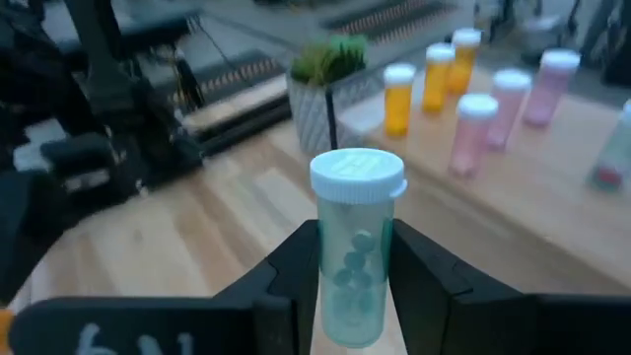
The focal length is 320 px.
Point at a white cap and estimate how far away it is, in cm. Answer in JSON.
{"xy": [358, 177], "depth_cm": 8.5}
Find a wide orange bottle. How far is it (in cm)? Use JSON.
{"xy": [467, 35], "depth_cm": 32.3}
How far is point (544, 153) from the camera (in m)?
0.272
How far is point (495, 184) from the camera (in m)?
0.250
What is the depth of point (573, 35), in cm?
277.8
